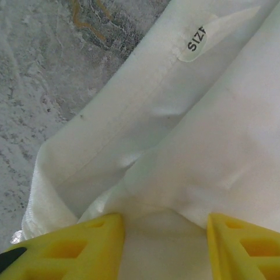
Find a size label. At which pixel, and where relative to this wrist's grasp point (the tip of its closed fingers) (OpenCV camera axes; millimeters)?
(196,44), offset (13, -74, -1)

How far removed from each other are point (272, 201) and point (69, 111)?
0.096 meters

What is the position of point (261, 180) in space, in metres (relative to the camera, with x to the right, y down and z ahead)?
(0.053, 0.018, 0.095)

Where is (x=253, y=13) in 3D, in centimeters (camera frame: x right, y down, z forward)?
(4.8, -5.4, 9.2)

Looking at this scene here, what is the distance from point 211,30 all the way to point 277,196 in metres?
0.078

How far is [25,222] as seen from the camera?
90 mm

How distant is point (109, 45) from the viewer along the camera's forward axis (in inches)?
3.63

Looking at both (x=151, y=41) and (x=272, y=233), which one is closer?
(x=272, y=233)

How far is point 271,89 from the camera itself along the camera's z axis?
0.091m

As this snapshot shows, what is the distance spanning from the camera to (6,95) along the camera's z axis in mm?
90

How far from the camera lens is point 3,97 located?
0.296 feet

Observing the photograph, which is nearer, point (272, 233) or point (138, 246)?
point (272, 233)

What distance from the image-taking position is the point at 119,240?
0.299 feet

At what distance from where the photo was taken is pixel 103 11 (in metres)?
0.091

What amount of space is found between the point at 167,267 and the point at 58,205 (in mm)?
52

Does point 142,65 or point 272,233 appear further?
point 142,65

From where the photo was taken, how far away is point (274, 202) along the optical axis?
0.321 feet
